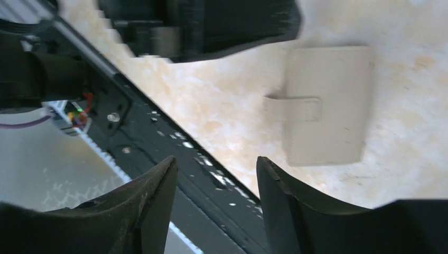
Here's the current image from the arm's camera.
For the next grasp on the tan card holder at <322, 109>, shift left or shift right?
right
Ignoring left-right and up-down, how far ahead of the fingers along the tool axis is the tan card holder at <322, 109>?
about 59mm
